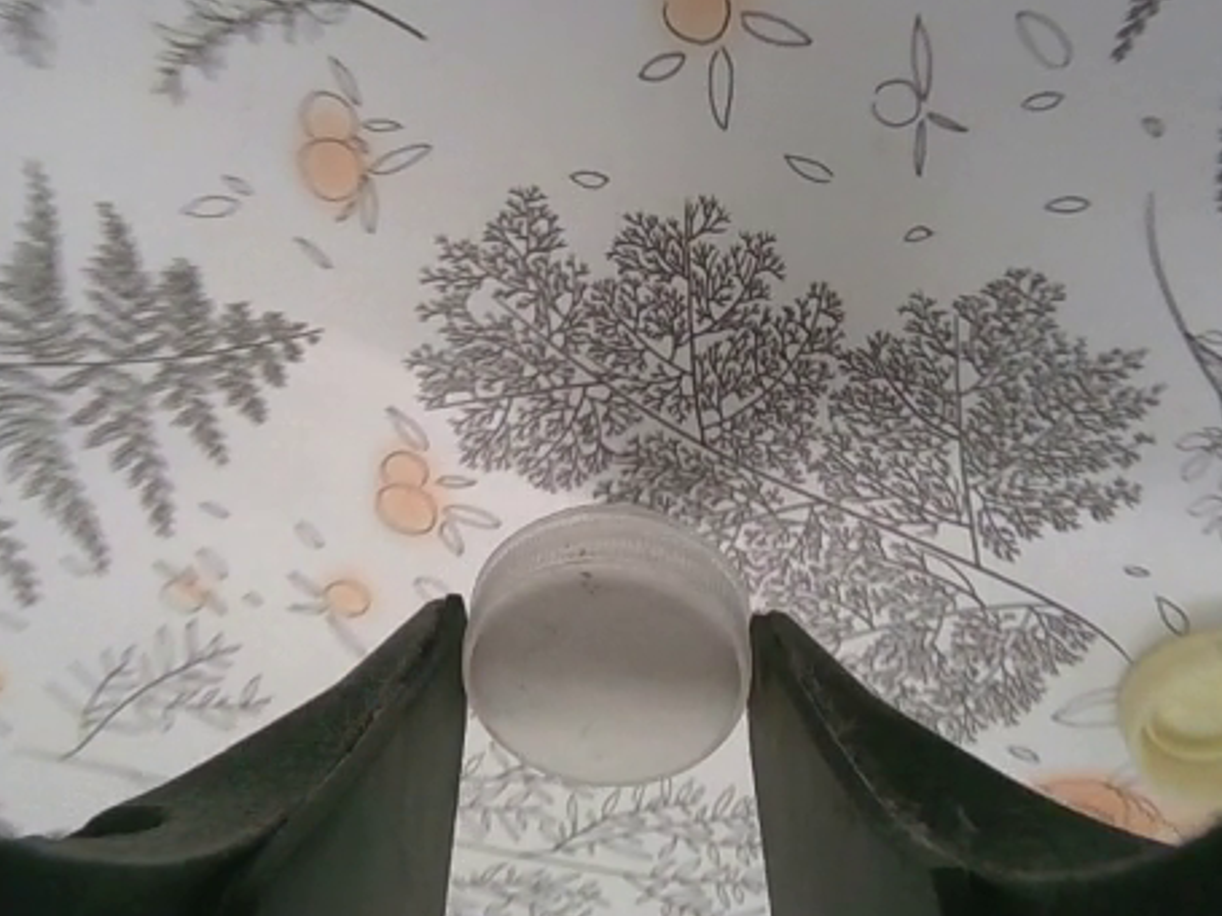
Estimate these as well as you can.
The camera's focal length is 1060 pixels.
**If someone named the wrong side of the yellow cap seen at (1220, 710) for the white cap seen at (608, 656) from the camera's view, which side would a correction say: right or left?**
Left

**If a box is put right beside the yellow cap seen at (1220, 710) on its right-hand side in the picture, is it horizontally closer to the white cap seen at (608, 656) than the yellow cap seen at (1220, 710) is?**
No

